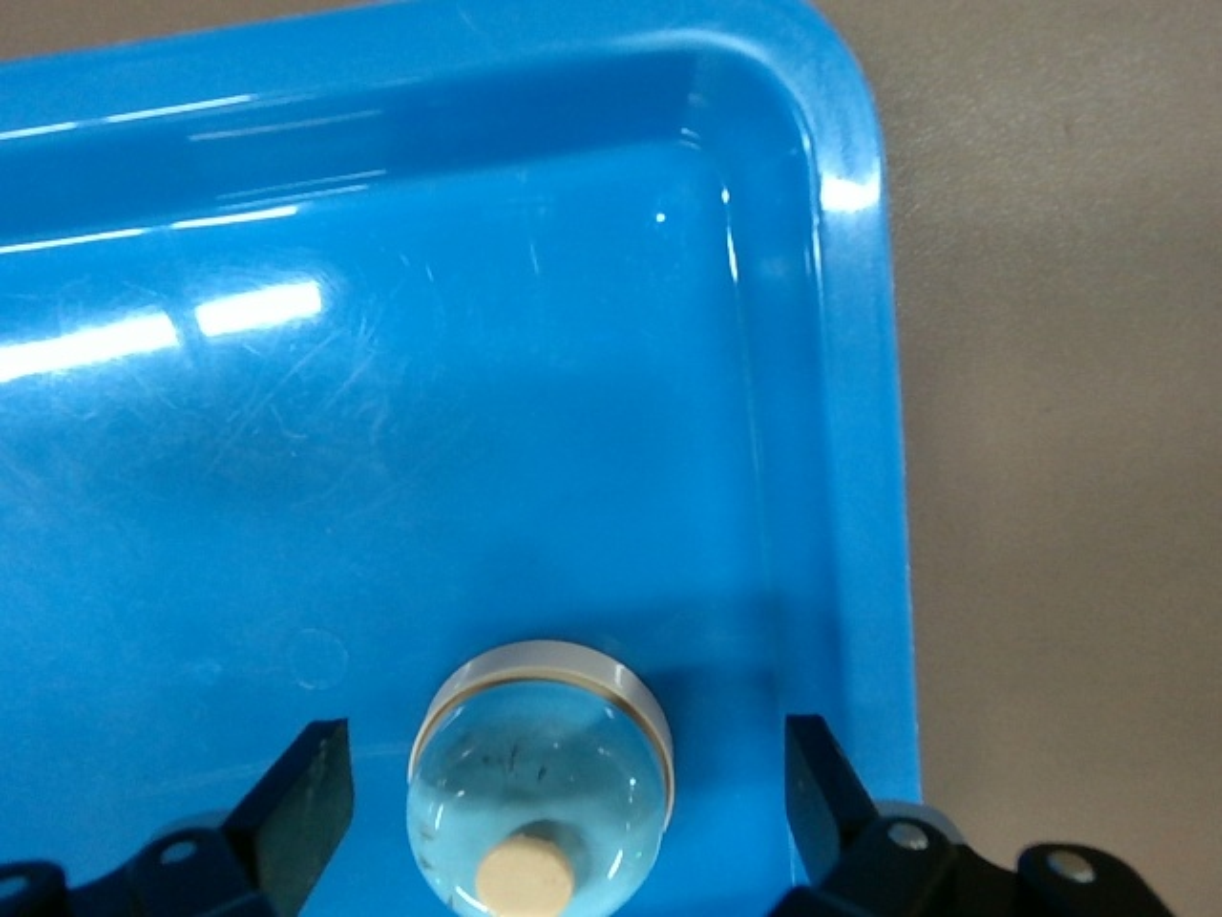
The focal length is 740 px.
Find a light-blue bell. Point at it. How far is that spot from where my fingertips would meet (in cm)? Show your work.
Where the fingertips would meet: at (567, 730), depth ≈ 16.4 cm
Light-blue bell: at (543, 772), depth ≈ 15.1 cm
Forward = object depth - fingertip depth = 15.1 - 16.4 = -1.3 cm
Right of the fingertips ≈ -0.4 cm
Down from the fingertips ≈ 0.4 cm
Total distance = sqrt(forward^2 + right^2 + down^2) = sqrt((-1.3)^2 + (-0.4)^2 + 0.4^2) = 1.4 cm
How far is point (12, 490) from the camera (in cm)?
17.6
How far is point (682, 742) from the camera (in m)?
0.185
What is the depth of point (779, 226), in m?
0.143
